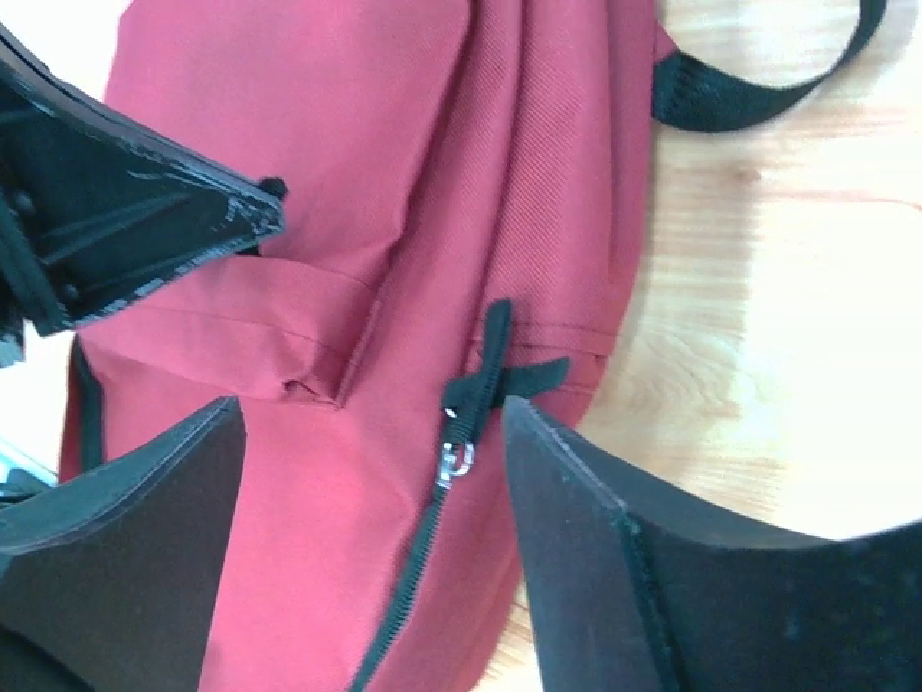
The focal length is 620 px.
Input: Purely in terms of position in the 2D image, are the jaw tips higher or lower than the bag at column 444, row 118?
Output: lower
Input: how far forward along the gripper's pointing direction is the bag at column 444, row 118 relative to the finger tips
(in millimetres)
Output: 115
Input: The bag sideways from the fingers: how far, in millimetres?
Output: right 30
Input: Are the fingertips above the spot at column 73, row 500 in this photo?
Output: yes
